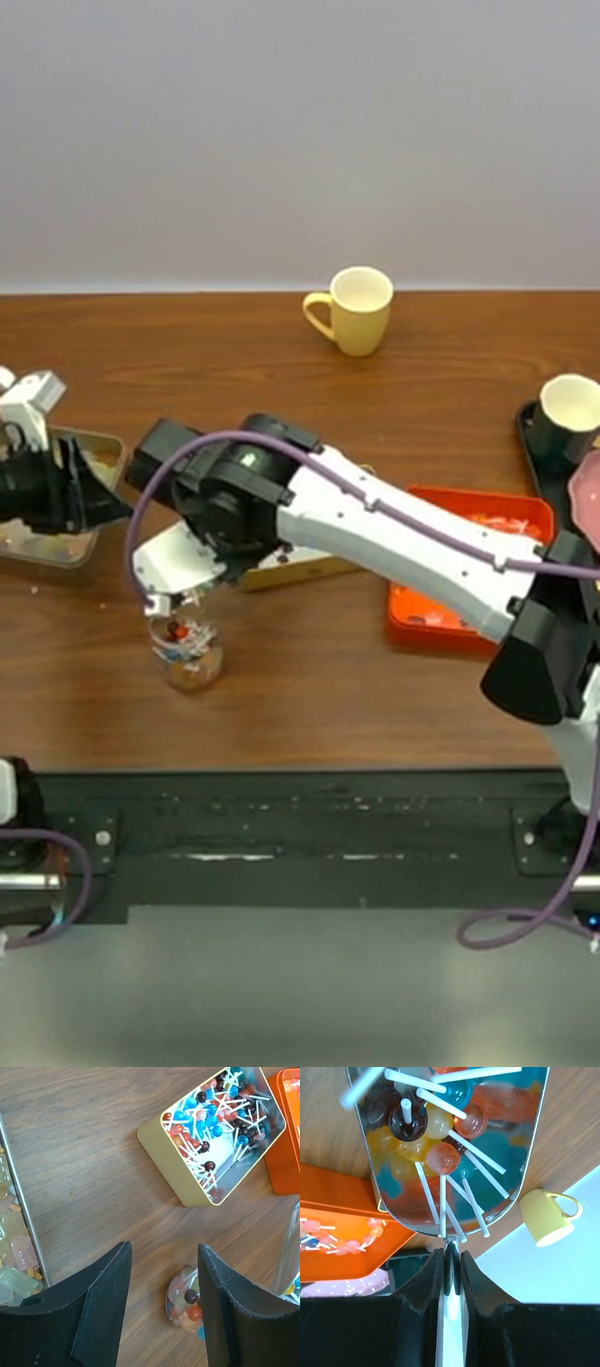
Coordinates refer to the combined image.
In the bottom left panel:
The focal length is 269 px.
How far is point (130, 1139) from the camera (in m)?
0.293
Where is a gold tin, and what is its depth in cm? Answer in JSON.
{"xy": [175, 1167], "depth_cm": 28.8}
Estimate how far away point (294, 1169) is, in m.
0.394
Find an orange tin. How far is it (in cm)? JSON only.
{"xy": [278, 1171], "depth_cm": 41.5}
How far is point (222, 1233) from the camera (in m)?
0.363
